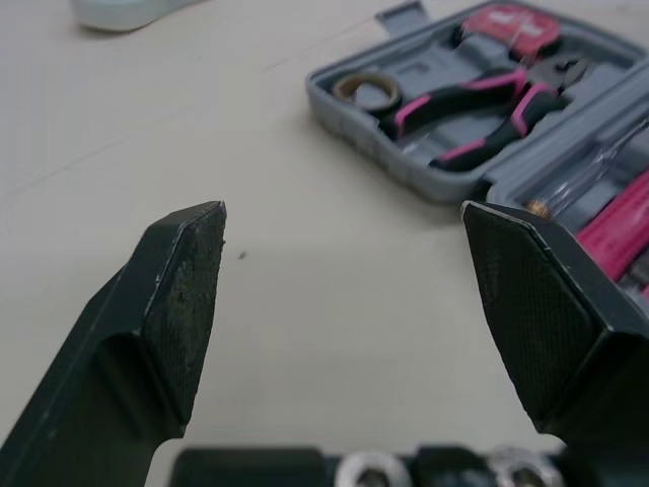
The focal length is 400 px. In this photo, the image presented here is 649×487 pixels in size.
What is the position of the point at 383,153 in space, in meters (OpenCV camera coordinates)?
(0.034, -0.052, 0.228)

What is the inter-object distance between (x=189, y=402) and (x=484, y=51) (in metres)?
0.309

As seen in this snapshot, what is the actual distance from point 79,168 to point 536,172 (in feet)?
0.931

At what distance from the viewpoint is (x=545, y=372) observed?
66 millimetres

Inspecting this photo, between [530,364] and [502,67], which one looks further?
[502,67]

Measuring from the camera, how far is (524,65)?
10.69 inches

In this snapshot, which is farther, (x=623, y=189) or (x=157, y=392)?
(x=623, y=189)

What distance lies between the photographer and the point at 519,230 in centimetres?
7.3

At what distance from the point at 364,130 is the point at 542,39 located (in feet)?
0.524

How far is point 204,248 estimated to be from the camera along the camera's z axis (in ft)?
0.264

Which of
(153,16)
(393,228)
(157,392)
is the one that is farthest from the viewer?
(153,16)

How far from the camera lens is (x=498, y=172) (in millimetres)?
201

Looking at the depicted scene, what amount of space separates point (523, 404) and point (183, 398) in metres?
0.061

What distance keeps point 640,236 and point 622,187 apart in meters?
0.040

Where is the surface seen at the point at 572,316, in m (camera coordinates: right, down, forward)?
(0.038, 0.011, 0.059)

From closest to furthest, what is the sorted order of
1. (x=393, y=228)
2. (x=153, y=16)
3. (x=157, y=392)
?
(x=157, y=392) → (x=393, y=228) → (x=153, y=16)

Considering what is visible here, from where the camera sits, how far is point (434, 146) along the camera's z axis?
0.785 ft

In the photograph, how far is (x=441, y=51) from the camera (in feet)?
1.004

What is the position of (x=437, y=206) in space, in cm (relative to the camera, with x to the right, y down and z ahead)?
(6.1, -2.0, 21.5)

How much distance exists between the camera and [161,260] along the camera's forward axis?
0.211 ft

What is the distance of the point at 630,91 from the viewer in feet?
0.793

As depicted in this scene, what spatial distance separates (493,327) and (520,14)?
0.316 meters

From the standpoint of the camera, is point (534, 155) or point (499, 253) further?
point (534, 155)
